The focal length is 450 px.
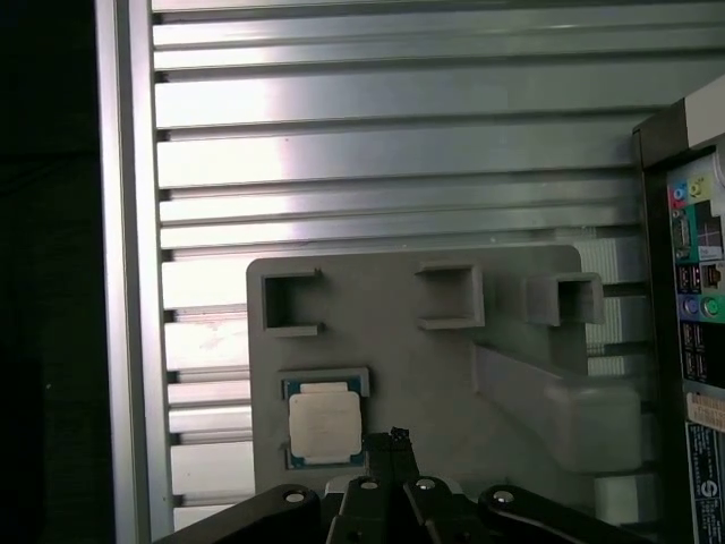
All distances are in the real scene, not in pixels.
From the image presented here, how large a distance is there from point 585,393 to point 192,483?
0.818ft

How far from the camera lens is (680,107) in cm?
25.1

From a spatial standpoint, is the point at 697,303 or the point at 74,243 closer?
the point at 697,303

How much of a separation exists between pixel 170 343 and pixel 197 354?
19 millimetres

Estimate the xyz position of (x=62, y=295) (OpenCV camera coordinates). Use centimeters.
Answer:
(-74.7, 4.7, 111.9)

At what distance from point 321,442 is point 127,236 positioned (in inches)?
7.19

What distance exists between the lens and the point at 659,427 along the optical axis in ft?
0.933

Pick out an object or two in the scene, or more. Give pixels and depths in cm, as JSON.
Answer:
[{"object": "tray", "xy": [386, 341], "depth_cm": 28.9}, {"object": "chip", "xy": [325, 423], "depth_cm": 27.0}]

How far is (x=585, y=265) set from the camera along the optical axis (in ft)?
0.982

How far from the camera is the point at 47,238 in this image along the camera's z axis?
112.0cm

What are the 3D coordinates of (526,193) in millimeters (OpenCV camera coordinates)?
(111, -56, 301)

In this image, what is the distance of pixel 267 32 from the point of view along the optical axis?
0.301m

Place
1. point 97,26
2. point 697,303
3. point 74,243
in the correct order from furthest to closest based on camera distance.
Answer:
point 74,243, point 97,26, point 697,303

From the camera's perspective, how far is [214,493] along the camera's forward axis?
0.289 metres

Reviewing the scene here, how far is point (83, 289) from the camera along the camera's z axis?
3.677 feet

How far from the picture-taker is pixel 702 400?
0.870ft

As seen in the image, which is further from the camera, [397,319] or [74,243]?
[74,243]

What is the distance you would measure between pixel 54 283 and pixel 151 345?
1040mm
